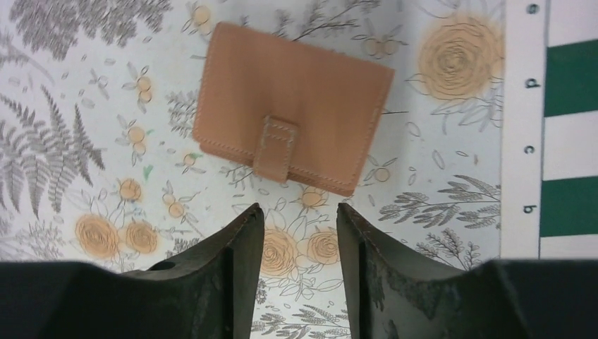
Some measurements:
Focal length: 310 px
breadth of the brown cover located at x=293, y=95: 4.0 inches
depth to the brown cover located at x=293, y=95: 6.7 inches
